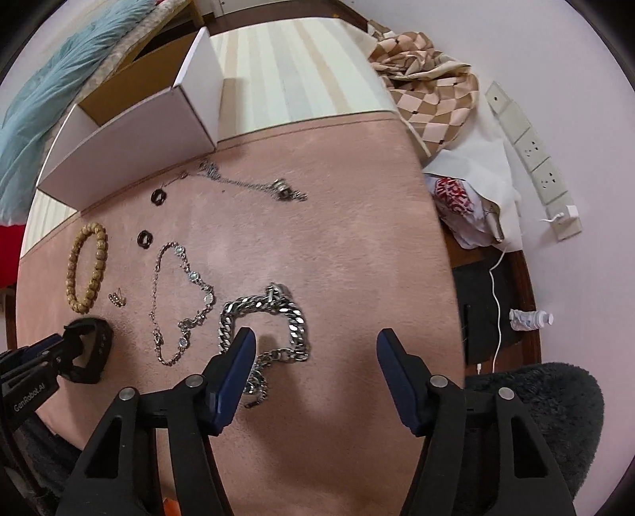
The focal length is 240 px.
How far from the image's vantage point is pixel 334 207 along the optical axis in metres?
0.150

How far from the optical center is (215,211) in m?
0.153

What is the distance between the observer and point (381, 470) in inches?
4.44

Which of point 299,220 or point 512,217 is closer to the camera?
point 299,220

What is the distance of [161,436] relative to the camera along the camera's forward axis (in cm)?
11.9

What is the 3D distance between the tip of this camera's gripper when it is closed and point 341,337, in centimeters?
1.4

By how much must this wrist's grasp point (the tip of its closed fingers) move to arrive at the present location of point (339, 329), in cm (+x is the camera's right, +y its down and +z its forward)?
(1.2, -0.3, 0.5)

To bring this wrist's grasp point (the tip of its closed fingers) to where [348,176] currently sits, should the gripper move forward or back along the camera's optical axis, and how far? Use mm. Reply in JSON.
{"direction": "forward", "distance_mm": 26}

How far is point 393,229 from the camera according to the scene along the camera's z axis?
0.480 ft

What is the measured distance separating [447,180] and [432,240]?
0.423 meters

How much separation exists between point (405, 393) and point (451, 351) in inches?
2.98

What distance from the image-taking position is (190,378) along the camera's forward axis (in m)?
0.073

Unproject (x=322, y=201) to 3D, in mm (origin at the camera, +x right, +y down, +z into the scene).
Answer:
(4, -43, 152)

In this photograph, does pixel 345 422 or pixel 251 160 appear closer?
pixel 345 422

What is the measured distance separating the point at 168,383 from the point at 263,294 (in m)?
0.092

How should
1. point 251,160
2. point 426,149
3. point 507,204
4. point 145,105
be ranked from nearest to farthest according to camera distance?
point 145,105, point 251,160, point 507,204, point 426,149

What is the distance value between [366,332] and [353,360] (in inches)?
0.68

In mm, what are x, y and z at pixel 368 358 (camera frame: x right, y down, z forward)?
(29, 50, 130)

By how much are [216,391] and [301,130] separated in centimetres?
17.8

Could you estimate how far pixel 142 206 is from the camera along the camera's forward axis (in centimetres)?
15.8

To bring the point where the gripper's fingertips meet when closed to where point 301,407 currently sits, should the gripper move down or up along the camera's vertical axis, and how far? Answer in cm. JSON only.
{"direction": "down", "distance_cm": 4.2}

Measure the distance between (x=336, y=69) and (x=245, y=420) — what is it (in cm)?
30.5

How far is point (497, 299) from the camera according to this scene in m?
0.528

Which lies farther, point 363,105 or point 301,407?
point 363,105

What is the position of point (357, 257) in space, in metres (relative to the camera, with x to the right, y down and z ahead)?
(0.024, -0.007, 0.143)

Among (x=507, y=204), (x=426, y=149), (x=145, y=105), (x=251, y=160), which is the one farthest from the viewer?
(x=426, y=149)

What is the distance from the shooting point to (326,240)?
146mm
